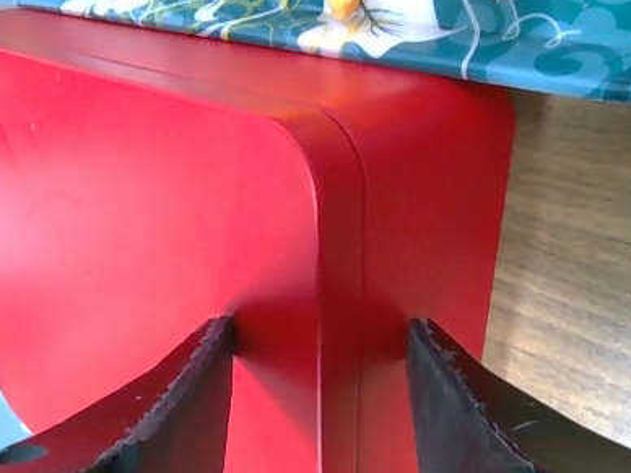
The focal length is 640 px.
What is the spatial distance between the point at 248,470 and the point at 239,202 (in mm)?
73

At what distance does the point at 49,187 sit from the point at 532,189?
5.79 inches

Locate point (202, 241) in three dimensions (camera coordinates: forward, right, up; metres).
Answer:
(0.149, -0.026, -0.001)

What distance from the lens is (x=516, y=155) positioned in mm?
159

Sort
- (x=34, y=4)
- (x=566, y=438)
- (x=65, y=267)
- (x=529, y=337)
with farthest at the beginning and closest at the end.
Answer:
(x=34, y=4)
(x=65, y=267)
(x=529, y=337)
(x=566, y=438)

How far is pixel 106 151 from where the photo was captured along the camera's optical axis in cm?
17.0

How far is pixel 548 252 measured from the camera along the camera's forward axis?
16.1cm

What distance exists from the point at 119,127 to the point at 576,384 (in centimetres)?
13.6

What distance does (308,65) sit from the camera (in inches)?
6.47

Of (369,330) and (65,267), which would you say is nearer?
(369,330)

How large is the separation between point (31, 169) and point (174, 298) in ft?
0.271

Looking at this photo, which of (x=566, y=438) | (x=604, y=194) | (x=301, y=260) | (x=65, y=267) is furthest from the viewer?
(x=65, y=267)

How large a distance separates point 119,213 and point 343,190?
0.081 meters

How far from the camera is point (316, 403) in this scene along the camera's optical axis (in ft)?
0.434

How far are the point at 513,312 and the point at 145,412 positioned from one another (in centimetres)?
11.4

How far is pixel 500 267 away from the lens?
0.173 meters

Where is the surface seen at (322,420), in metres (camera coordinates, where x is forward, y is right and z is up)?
(0.133, 0.002, -0.039)

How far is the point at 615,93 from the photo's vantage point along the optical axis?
0.119 metres

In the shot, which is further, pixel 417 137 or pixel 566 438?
pixel 417 137

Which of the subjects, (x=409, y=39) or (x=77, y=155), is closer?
(x=409, y=39)

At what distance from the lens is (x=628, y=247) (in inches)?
5.73

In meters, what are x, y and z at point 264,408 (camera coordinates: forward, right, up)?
(0.147, -0.012, -0.041)

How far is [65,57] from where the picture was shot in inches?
7.24
